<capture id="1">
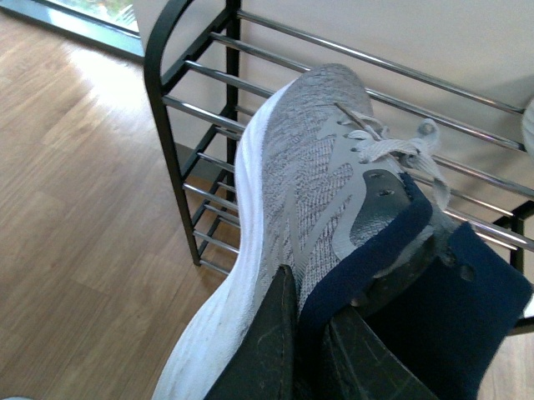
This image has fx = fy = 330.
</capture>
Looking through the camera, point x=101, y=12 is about 102 cm away.
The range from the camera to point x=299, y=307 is 8 cm.
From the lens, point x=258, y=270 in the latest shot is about 12 cm away.
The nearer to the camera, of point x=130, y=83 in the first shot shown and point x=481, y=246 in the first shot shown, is point x=481, y=246 in the first shot shown.
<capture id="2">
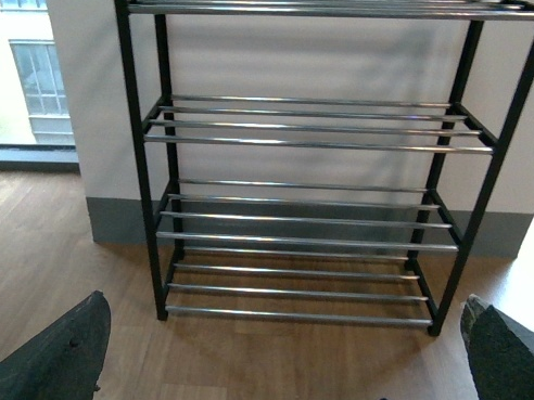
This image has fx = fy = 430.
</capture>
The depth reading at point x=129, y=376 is 65 cm.
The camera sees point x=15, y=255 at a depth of 90 cm.
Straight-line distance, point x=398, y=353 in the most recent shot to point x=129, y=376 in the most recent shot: 44 cm.
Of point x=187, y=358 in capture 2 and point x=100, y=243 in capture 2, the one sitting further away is point x=100, y=243 in capture 2.
